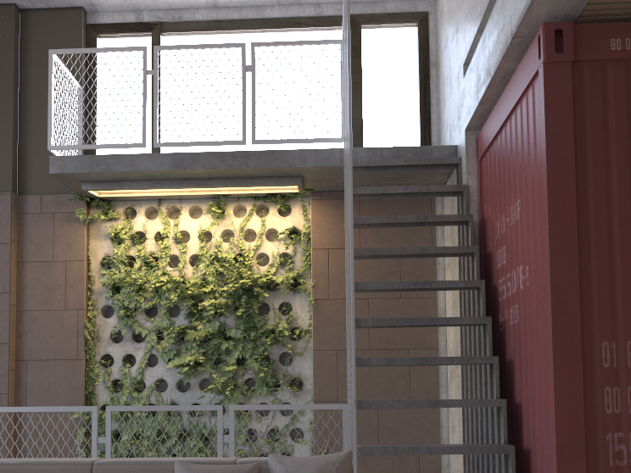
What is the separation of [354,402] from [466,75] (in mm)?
2995

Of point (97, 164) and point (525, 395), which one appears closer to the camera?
point (525, 395)

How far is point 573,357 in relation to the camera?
164 inches

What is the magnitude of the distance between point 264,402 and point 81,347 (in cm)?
191

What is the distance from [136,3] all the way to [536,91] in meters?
4.87

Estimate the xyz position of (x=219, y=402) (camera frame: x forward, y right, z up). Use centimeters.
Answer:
(730, -97, -166)

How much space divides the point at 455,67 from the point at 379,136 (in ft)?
4.04

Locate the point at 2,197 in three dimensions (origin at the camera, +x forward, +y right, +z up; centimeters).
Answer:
(752, -316, 39)

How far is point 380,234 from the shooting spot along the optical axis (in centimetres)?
745

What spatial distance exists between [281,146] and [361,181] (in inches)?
43.0

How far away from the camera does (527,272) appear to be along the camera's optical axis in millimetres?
4819

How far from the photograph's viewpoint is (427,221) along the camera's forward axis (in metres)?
6.07

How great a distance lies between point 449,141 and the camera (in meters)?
7.22

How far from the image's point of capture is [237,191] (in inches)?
292

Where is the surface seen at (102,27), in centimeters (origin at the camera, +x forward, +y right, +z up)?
(815, -225, 218)

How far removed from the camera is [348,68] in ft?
17.6

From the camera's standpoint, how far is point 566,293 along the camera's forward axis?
423 cm

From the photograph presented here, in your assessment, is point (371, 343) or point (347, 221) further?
point (371, 343)

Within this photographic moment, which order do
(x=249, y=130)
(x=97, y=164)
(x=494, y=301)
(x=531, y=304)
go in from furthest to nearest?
(x=249, y=130)
(x=97, y=164)
(x=494, y=301)
(x=531, y=304)

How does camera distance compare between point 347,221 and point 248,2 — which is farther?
point 248,2

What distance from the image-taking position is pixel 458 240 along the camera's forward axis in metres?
6.58

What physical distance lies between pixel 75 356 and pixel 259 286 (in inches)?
77.9

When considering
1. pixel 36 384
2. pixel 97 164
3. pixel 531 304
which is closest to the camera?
pixel 531 304
